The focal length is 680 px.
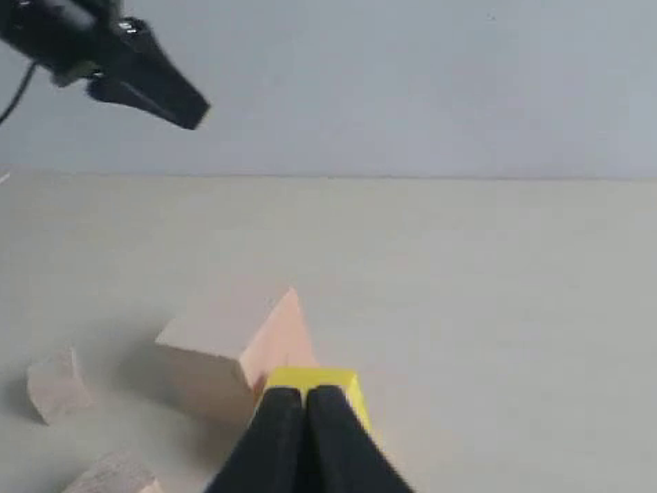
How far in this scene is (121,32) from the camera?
16.35 inches

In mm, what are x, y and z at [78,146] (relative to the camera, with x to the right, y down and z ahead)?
(-368, -147, 989)

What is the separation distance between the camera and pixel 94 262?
0.778m

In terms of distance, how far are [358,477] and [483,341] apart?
46.7cm

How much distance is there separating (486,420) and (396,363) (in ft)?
0.285

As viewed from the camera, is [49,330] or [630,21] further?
[49,330]

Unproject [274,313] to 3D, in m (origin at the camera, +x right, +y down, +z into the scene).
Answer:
(-0.039, 0.049, 0.494)

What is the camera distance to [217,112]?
0.829 m

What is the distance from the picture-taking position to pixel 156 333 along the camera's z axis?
642 millimetres

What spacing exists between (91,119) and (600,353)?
730mm

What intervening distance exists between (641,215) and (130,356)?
474 millimetres

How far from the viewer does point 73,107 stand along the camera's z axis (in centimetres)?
94.1

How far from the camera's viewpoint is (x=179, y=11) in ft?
2.488

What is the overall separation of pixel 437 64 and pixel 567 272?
236 millimetres

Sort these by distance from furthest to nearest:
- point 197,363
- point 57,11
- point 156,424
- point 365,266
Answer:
1. point 365,266
2. point 156,424
3. point 197,363
4. point 57,11

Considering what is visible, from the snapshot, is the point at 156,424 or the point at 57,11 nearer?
the point at 57,11

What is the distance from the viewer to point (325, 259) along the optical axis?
2.213 ft

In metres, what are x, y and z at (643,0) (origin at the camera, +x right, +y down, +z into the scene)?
(0.249, -0.195, 0.559)

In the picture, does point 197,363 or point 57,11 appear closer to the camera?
point 57,11

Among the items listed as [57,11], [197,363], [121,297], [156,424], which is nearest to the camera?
[57,11]

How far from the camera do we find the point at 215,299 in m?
0.524

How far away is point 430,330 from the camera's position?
560 mm

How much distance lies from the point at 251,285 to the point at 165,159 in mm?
457
